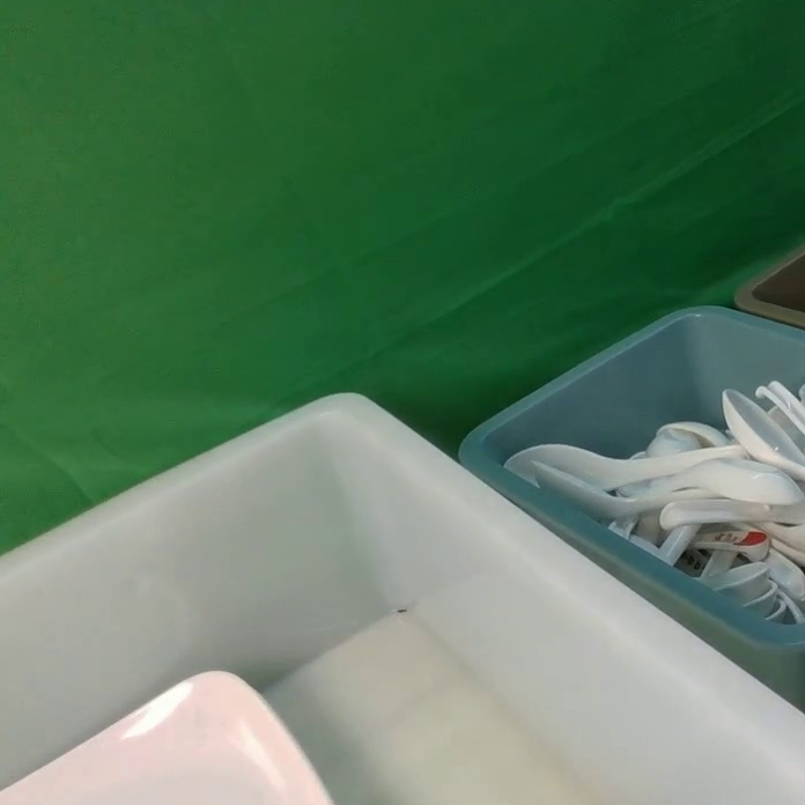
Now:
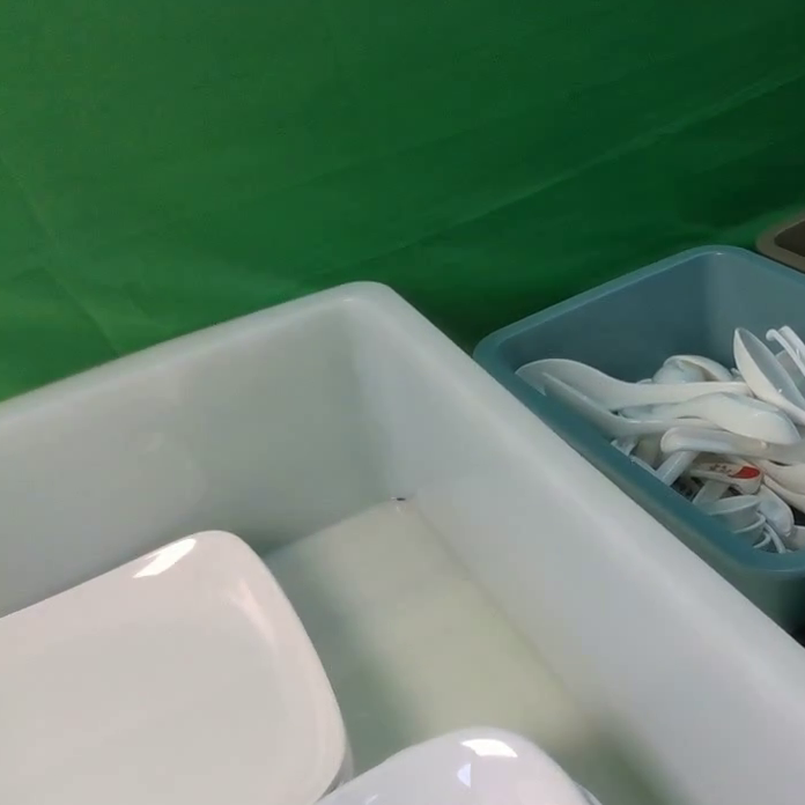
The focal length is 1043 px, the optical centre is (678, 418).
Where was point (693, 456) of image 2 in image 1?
[695, 529]
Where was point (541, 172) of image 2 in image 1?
[507, 259]
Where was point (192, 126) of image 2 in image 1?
[143, 262]
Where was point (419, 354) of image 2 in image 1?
[399, 462]
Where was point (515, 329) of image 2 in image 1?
[499, 420]
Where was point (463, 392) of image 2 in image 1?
[447, 497]
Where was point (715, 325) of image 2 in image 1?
[703, 388]
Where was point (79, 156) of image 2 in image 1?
[29, 308]
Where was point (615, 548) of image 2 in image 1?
[620, 646]
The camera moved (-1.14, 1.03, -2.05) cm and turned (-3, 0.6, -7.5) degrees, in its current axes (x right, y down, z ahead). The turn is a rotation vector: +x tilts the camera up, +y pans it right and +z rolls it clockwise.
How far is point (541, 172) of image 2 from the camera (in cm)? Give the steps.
Same point in image 1: (507, 259)
Lens distortion: small
With the camera's turn undone = (507, 259) rotated by (3, -0.6, 7.5) degrees = (520, 180)
Disparity in x = 520 - 541 = -21 px
Pixels from centre = 520 - 678 = -158 px
Depth = (focal length * move right - pixels from centre * move ahead) / disparity = (1043 * (-1.14) - (-158) * (-2.05)) / (-21) = (-1189.02 - 323.9) / (-21) = -1512.92 / (-21) = 72.0 cm
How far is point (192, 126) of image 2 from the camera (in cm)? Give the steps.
Same point in image 1: (143, 262)
Lens distortion: small
With the camera's turn undone = (143, 262) rotated by (3, -0.6, 7.5) degrees = (152, 134)
Disparity in x = 152 - 192 = -40 px
Pixels from centre = 152 - 678 = -526 px
Depth = (focal length * move right - pixels from centre * move ahead) / disparity = (1043 * (-1.14) - (-526) * (-2.05)) / (-40) = (-1189.02 - 1078.3) / (-40) = -2267.32 / (-40) = 56.7 cm
